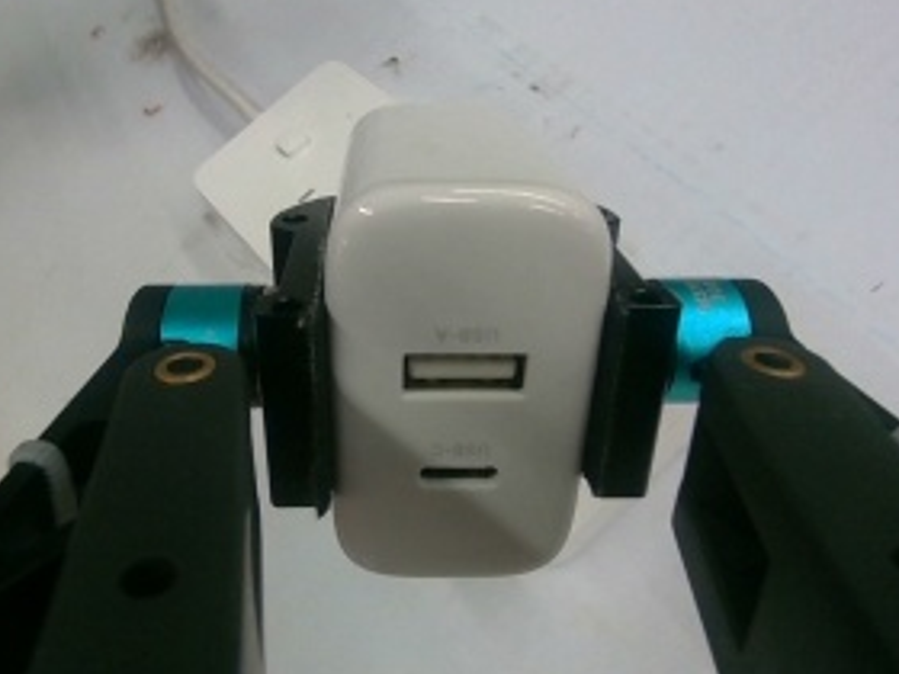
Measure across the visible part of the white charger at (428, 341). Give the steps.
Real size ~ 3.3 cm
Edge pixels: (332, 341), (595, 341)
Size in pixels = 595 - 332 = 263 px
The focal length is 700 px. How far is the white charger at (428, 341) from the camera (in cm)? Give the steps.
Distance from the camera = focal length * real size / size in pixels = 700 * 3.3 / 263 = 8.8 cm
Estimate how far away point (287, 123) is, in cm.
30.2
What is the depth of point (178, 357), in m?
0.08
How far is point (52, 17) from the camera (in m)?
0.46
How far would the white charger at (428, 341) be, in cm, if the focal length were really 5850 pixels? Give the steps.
Distance from the camera = focal length * real size / size in pixels = 5850 * 3.3 / 263 = 73.4 cm
